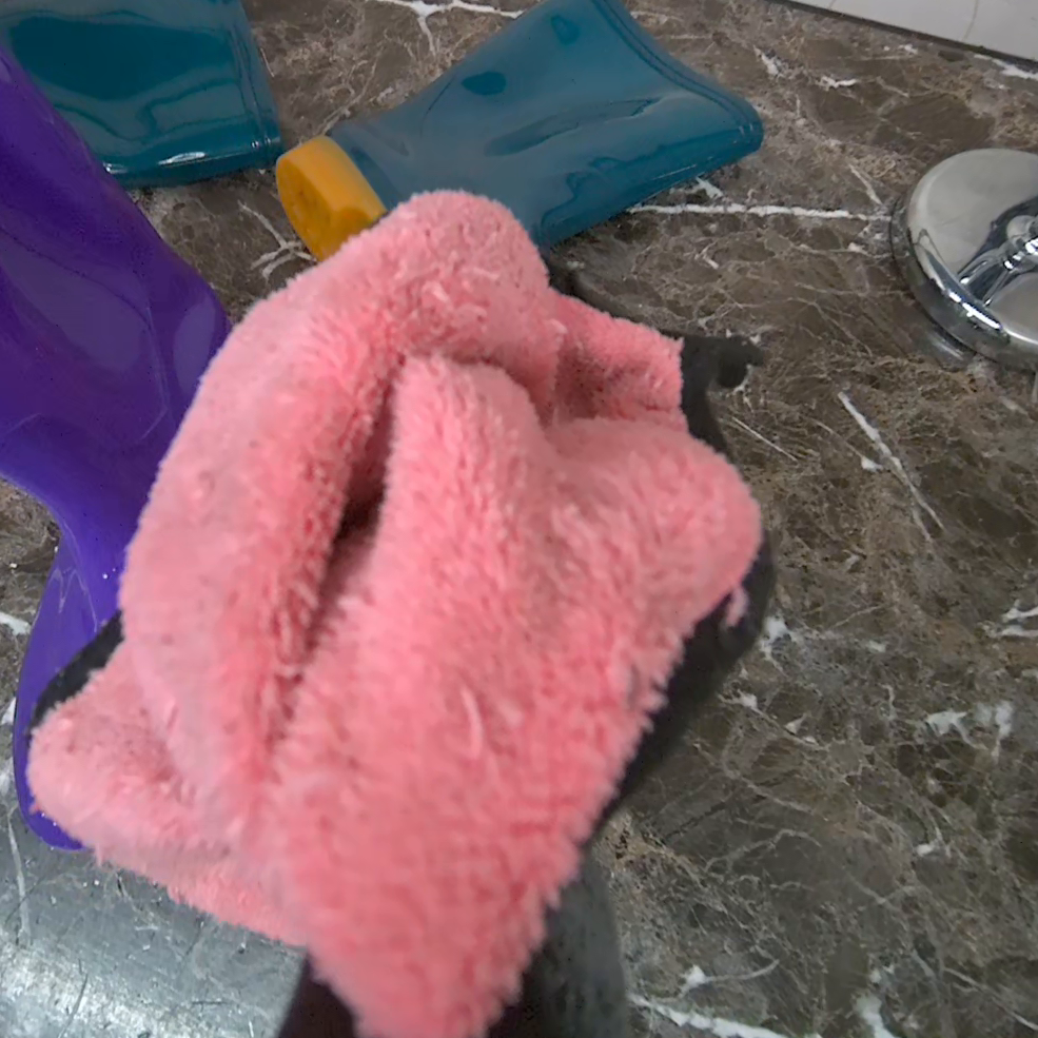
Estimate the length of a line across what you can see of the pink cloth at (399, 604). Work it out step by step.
Real size ~ 5.9 cm
Opposite edges: (163, 460), (640, 751)
Size in the image = sqrt((640 - 163)**2 + (751 - 460)**2) = 559 px
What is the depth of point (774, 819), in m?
0.326
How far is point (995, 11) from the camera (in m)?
0.530
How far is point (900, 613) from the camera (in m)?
0.364
